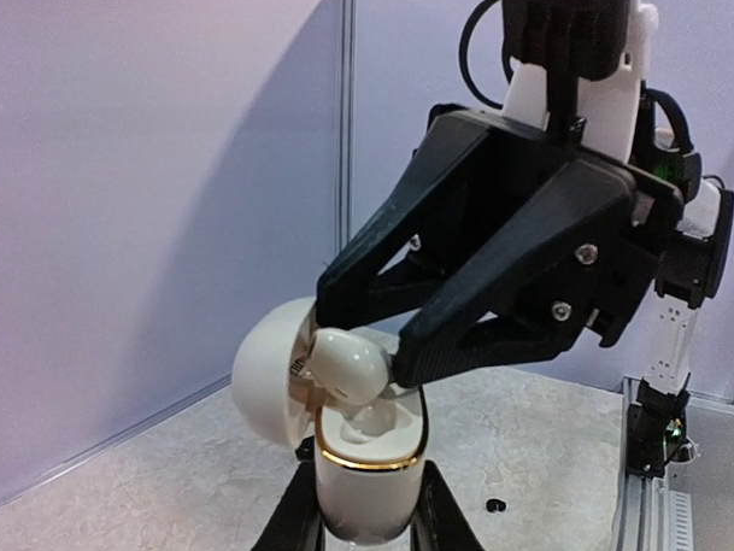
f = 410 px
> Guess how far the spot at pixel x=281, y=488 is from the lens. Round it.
51 cm.
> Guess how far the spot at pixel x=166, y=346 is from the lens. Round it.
66 cm.
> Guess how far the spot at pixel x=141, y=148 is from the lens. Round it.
55 cm.
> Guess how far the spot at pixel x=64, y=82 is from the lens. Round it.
41 cm.
